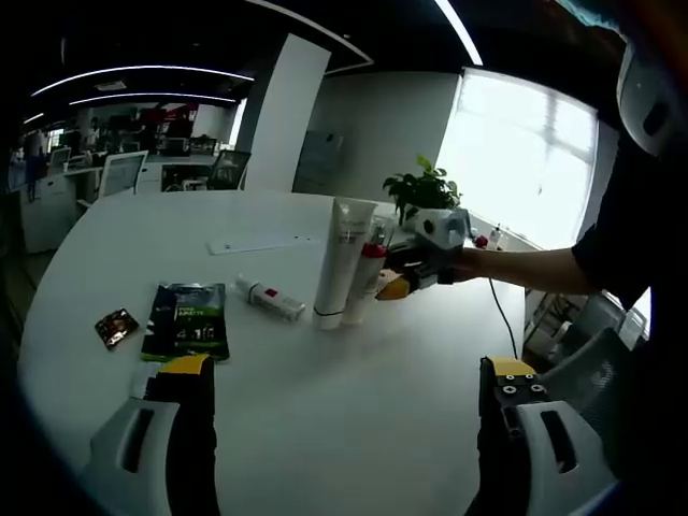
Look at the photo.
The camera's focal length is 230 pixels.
Q1. Can you tell how much farther the camera is from the surface at x=467, y=128 than from the surface at x=342, y=404 (inches)? Answer in a sentence.
A1. Relative to the camera, the surface at x=467, y=128 is deeper than the surface at x=342, y=404 by 70.6in.

